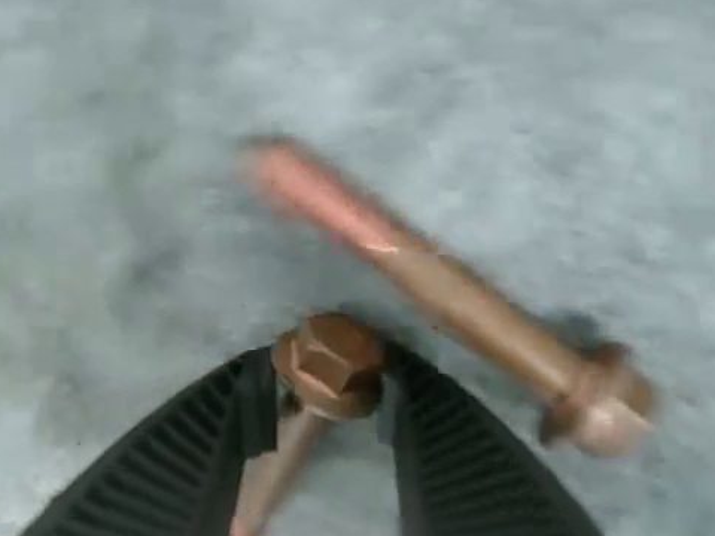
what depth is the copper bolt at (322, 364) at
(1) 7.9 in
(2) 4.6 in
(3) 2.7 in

2

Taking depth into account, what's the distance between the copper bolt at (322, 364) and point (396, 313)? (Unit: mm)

31 mm

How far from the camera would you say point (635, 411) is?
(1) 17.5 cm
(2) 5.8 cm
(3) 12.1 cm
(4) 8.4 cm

3

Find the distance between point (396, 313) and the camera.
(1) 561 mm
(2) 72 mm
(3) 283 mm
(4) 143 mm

4

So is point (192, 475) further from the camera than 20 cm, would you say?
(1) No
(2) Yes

1

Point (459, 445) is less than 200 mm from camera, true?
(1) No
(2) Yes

2

